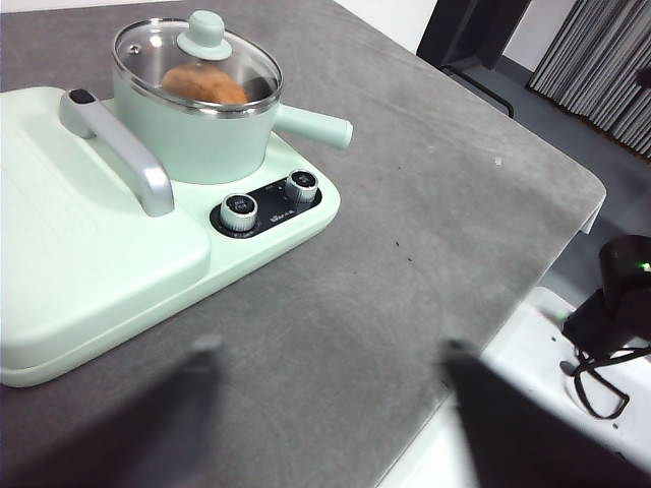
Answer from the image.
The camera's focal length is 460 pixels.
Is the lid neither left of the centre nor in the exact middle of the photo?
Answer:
no
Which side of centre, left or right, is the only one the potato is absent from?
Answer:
right
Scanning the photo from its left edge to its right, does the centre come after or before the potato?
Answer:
after
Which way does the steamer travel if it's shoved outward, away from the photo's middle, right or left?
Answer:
left
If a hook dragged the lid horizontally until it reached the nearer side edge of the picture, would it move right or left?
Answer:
left
